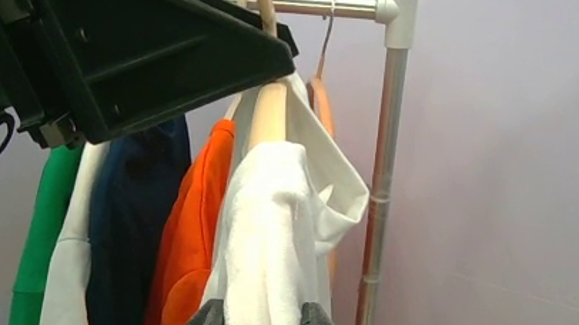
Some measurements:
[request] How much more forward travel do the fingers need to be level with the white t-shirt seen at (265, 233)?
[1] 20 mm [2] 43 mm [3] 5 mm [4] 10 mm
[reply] [1]
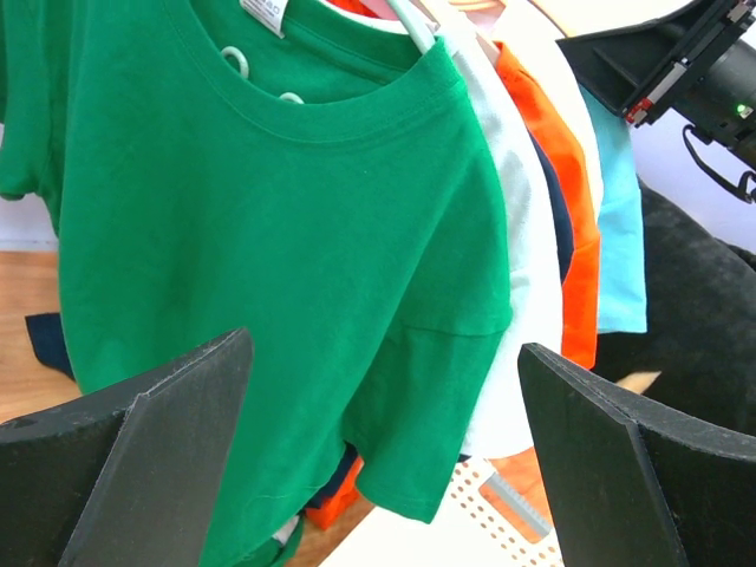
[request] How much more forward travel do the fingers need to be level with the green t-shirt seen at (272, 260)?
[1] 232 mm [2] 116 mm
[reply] [2]
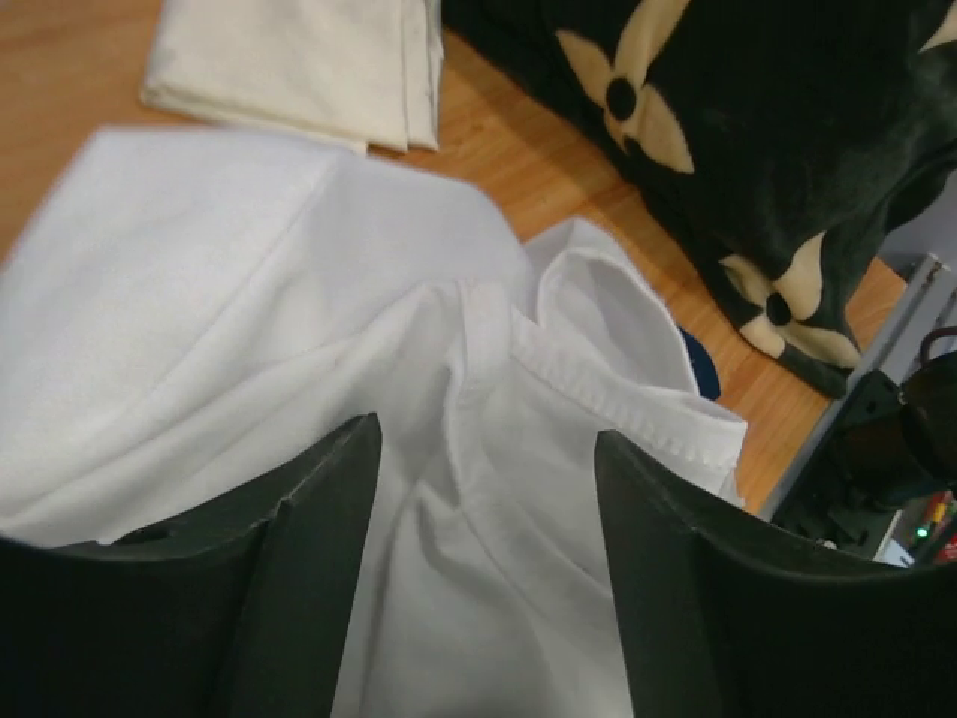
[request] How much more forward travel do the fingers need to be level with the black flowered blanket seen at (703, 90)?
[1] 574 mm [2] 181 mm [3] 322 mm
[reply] [3]
